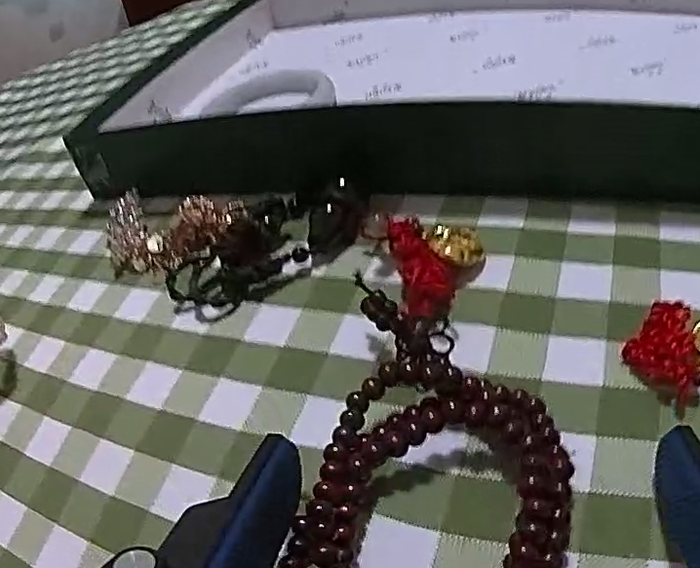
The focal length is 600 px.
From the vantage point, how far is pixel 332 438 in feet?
0.42

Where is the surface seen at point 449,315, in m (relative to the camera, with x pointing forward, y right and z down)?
(0.160, 0.027, 0.008)

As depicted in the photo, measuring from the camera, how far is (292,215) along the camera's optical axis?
21.0 cm

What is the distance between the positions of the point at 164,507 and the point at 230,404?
0.03 m

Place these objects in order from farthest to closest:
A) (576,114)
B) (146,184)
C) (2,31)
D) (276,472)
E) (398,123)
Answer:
(2,31) → (146,184) → (398,123) → (576,114) → (276,472)

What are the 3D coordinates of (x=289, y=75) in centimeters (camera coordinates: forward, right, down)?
(29.4, -3.4, -10.6)

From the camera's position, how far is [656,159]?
0.16 metres

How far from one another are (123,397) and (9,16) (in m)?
2.64

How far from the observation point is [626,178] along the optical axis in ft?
0.56

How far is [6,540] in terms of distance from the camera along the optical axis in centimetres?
13.8

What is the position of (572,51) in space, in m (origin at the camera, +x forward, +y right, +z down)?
(0.272, 0.109, -0.120)

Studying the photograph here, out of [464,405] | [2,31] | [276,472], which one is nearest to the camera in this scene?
[276,472]

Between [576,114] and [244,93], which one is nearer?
[576,114]

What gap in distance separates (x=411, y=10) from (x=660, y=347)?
0.30 metres

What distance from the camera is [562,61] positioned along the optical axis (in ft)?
0.87

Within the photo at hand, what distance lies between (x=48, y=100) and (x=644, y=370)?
0.49 m

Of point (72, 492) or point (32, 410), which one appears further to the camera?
point (32, 410)

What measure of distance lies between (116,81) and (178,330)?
31.7 cm

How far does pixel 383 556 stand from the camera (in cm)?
11.4

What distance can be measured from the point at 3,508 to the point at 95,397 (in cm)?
4.7

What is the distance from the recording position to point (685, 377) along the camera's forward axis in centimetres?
11.7

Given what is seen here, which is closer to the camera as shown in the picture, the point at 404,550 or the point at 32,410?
the point at 404,550

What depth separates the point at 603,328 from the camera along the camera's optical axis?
0.470 feet
